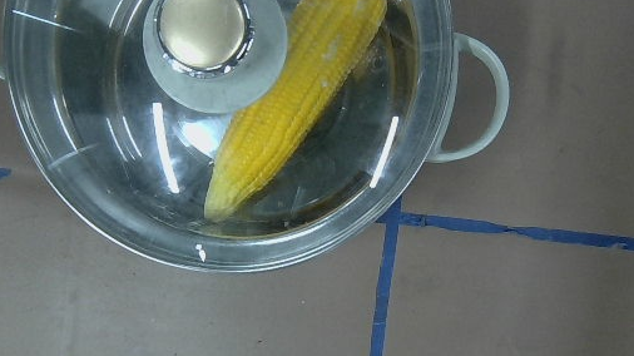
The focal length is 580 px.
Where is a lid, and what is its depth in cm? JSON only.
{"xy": [229, 89], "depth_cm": 27.7}
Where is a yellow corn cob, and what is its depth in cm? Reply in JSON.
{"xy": [335, 20], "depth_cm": 35.1}
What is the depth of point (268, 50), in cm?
27.8
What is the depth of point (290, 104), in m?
0.35
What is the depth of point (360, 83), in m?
0.41
